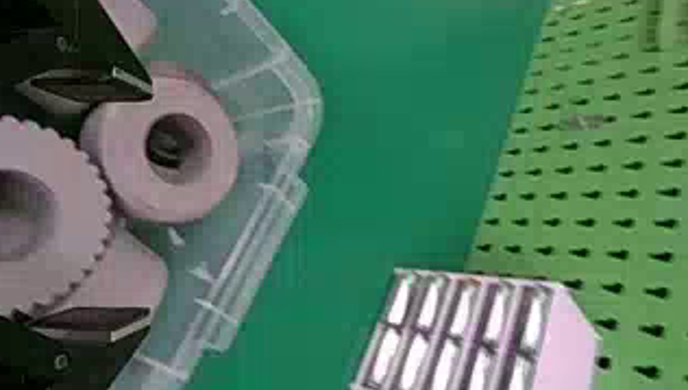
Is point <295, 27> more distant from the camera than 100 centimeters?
no
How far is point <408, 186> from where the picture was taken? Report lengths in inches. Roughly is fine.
about 26 inches
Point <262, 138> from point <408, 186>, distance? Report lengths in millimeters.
about 325 millimeters
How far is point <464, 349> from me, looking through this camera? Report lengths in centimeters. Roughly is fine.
about 50 centimeters
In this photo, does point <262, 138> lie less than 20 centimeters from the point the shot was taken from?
no
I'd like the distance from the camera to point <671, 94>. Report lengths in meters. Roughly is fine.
about 0.71 meters
